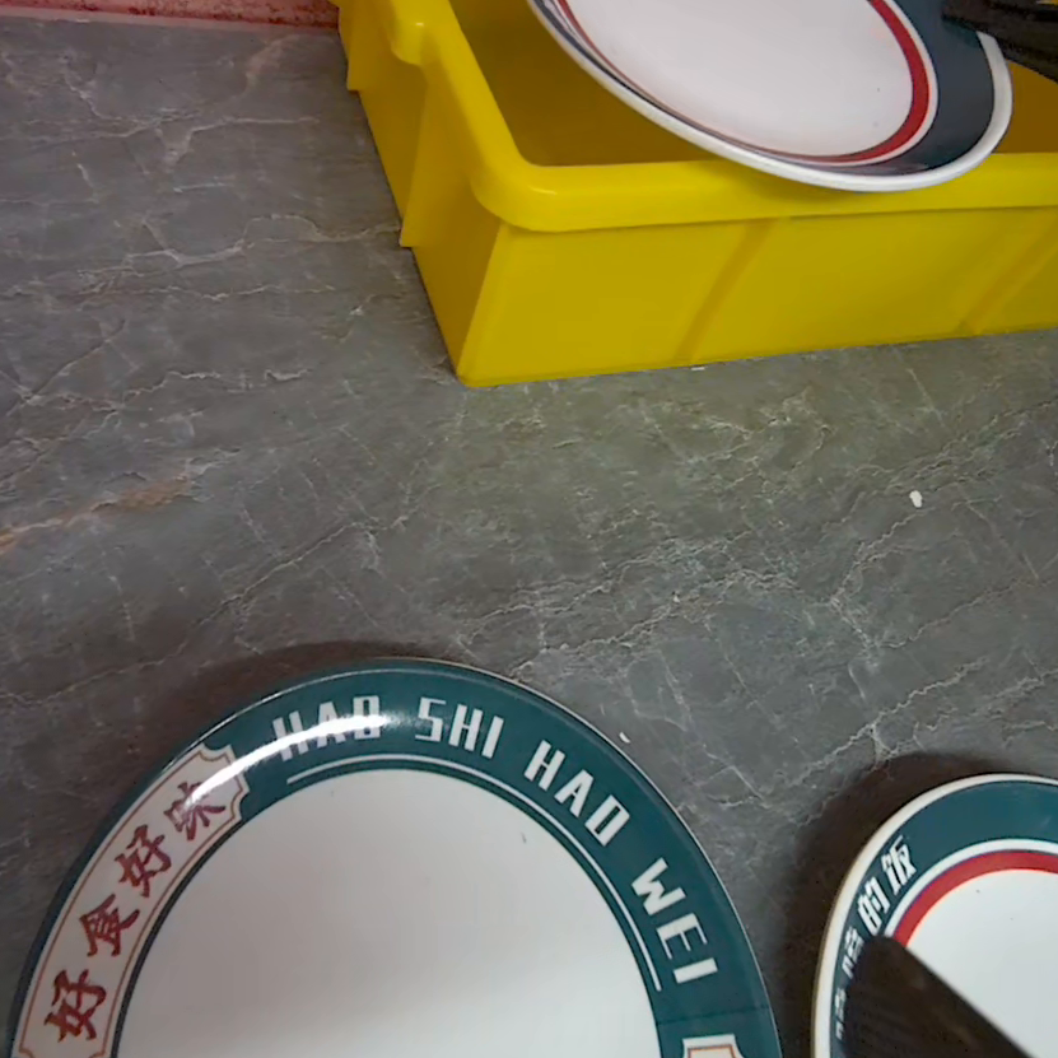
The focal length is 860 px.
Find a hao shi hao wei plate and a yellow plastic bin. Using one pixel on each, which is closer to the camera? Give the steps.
Hao shi hao wei plate: pixel (395, 1019), depth: about 21.3 cm
Yellow plastic bin: pixel (606, 248), depth: about 28.0 cm
Depths: 21.3 < 28.0
Answer: hao shi hao wei plate
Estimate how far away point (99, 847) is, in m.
0.21
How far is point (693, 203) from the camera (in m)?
0.27
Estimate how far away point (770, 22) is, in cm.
32.0
